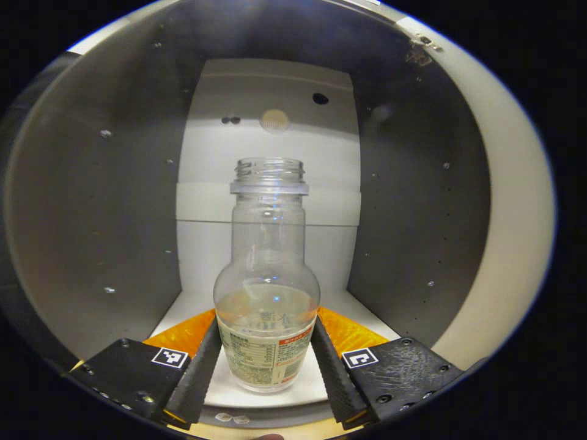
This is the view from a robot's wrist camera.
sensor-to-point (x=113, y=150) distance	0.109 m
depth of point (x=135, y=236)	0.163 m
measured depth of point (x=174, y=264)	0.270 m
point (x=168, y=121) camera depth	0.208 m
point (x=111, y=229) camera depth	0.121 m
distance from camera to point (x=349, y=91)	0.343 m
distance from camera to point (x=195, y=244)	0.295 m
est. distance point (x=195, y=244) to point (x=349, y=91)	0.486 m
